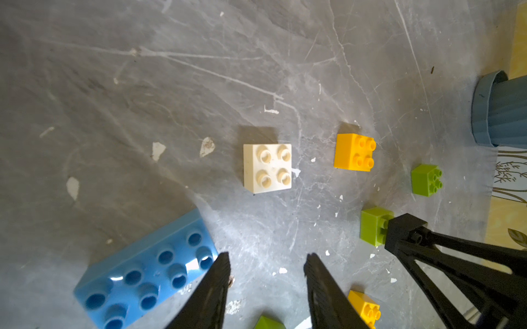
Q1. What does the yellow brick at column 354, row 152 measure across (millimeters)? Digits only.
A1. 35

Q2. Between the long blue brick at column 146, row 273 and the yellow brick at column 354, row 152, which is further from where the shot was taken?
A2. yellow brick

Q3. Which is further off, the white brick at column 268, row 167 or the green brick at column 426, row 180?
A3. green brick

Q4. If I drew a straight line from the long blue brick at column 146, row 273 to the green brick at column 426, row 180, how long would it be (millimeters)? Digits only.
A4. 311

